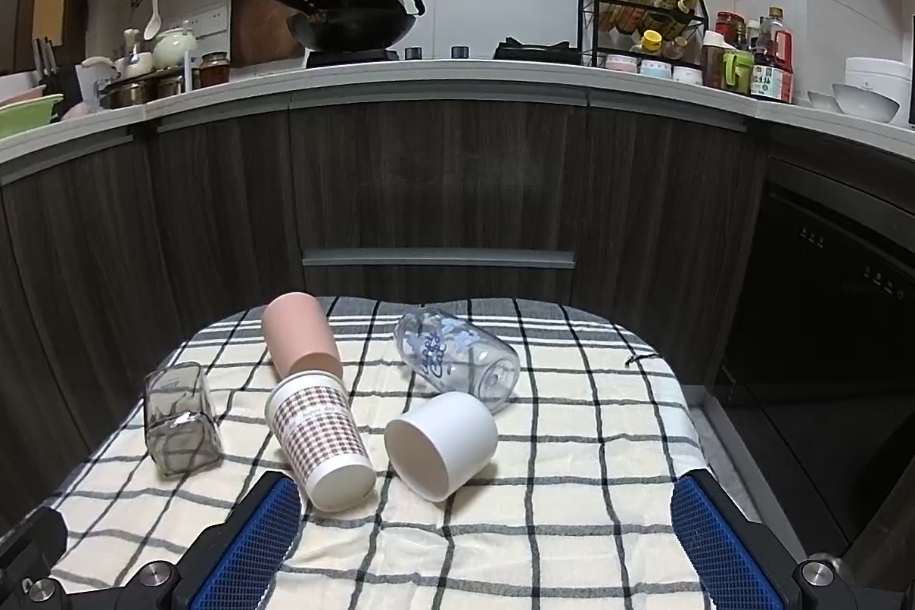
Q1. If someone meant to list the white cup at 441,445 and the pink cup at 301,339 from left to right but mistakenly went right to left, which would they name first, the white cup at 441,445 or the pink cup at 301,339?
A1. the white cup

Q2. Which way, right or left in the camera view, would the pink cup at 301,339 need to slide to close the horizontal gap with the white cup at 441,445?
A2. right

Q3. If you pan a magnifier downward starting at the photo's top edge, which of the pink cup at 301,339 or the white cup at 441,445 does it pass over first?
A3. the pink cup

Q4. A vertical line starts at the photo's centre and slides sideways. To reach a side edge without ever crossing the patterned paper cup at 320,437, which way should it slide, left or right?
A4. right

